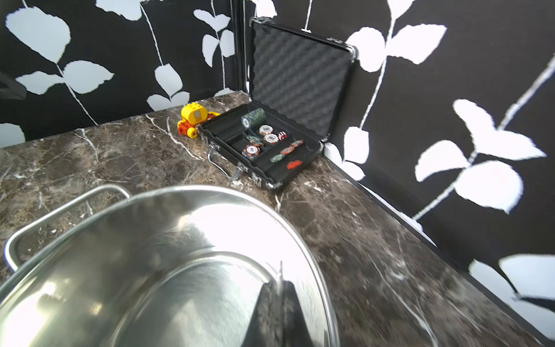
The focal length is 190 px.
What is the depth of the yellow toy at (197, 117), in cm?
51.2
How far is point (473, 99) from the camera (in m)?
0.291
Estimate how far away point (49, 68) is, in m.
0.480
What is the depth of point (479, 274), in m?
0.364
